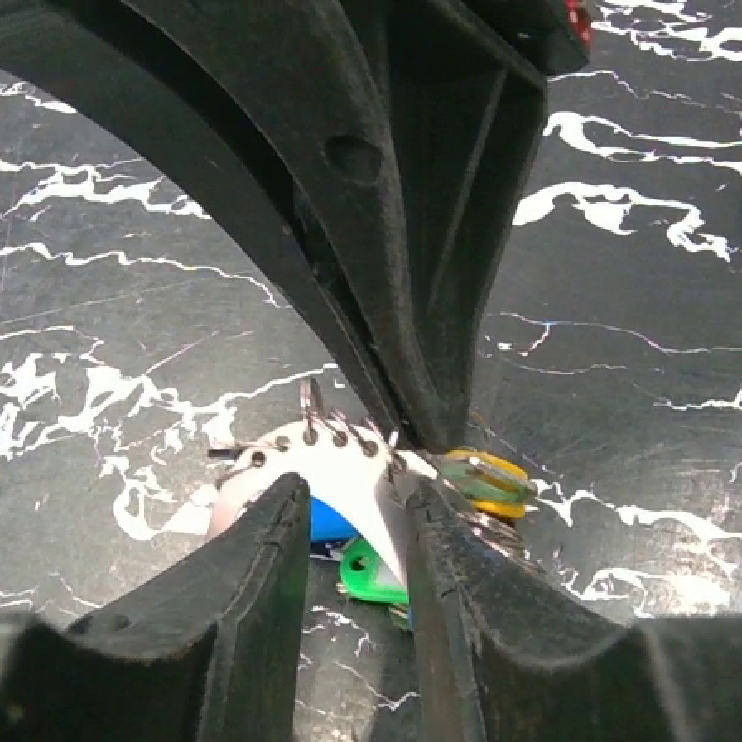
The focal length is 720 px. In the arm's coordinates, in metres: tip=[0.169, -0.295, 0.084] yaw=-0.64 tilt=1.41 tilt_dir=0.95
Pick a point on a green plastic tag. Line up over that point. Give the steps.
Green plastic tag: at (366, 578)
Where the gripper would land: (370, 530)
Offset right in the image ≈ -0.006 m
Offset up in the image ≈ 0.001 m
Image right, in the arm's axes = (cos(yaw), sin(yaw)) = (cos(-0.64), sin(-0.64)) = (0.802, -0.597)
Image up, in the arm's axes = (-sin(yaw), cos(yaw)) = (0.597, 0.802)
Move = offset right × image right + offset up × image up = -0.006 × (0.802, -0.597) + 0.001 × (0.597, 0.802) = (-0.004, 0.004) m
Goal = tip + move = (0.169, -0.295) + (-0.004, 0.004) = (0.165, -0.291) m
Distance to move = √((-0.004)² + 0.004²) = 0.006 m
Lined up to begin with (within 0.02 m)? 0.006 < 0.02, so yes
